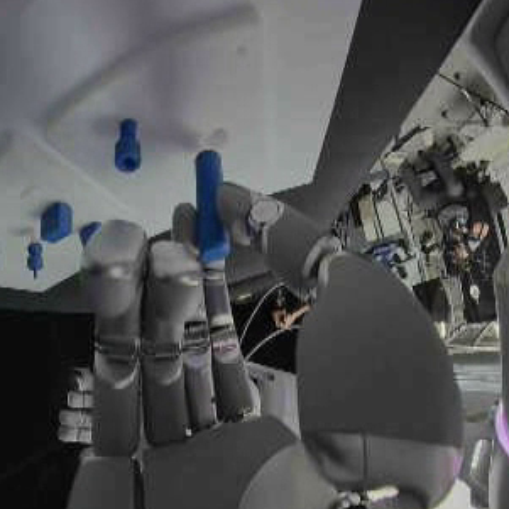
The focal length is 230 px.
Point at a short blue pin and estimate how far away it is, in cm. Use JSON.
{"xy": [125, 144], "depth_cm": 8.6}
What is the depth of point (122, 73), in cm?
6.9
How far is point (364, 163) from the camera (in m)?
0.216
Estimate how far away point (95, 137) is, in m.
0.091
